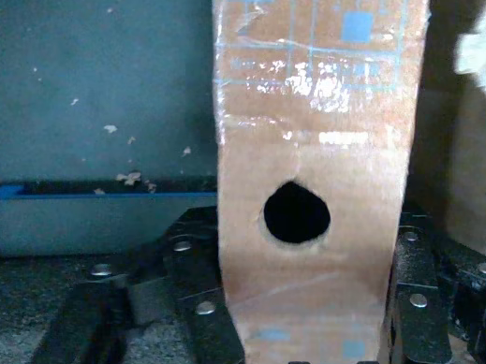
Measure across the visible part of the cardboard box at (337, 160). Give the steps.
Real size ≈ 4.7 cm
Endpoints: (218, 160), (407, 160)
Size in the image = 407 − 218 = 189 px
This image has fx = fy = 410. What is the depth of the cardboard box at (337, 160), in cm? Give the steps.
Distance = focal length × real size ÷ size in the image = 410 × 4.7 ÷ 189 = 10.2 cm
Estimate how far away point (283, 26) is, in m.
0.09
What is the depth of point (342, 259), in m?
0.11
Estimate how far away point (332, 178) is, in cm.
10.2
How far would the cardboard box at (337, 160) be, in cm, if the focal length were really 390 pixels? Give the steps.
Distance = focal length × real size ÷ size in the image = 390 × 4.7 ÷ 189 = 9.7 cm
